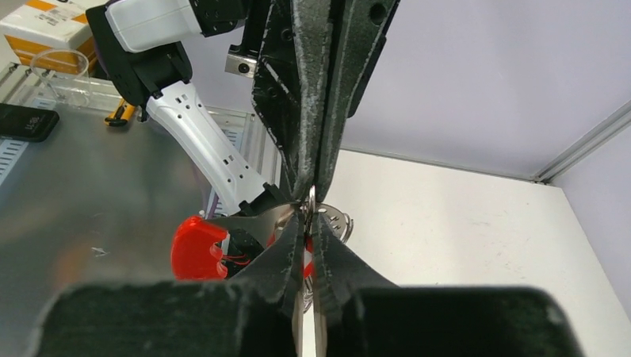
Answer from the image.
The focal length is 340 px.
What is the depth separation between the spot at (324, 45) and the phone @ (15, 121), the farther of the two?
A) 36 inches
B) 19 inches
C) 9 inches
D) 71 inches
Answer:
B)
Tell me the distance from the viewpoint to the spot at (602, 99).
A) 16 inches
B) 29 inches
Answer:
B)
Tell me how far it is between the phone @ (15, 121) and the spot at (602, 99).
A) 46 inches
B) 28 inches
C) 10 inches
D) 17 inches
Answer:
A)
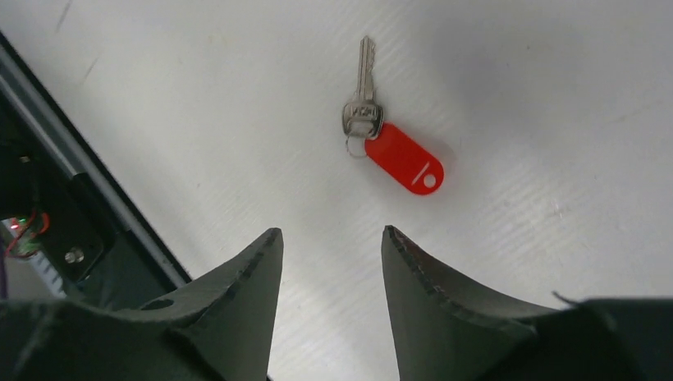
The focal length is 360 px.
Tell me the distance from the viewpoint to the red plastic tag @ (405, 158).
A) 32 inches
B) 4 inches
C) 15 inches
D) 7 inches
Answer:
D)
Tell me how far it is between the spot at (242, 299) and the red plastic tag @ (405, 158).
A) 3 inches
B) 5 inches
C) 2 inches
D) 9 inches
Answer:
B)
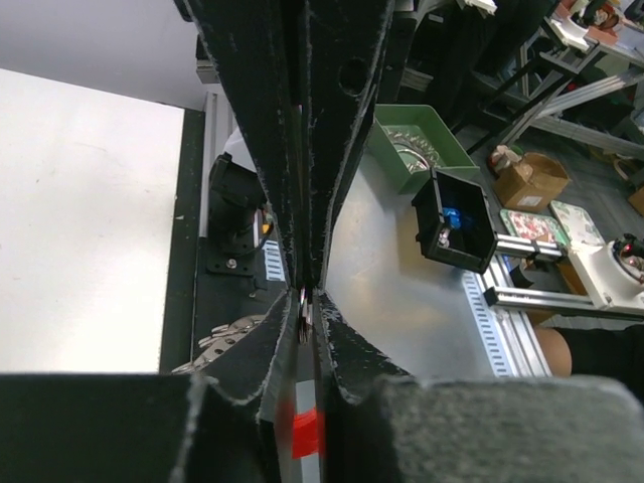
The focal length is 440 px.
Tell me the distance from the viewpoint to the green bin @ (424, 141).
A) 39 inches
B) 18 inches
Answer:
A)
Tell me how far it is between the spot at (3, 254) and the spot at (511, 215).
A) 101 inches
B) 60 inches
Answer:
A)
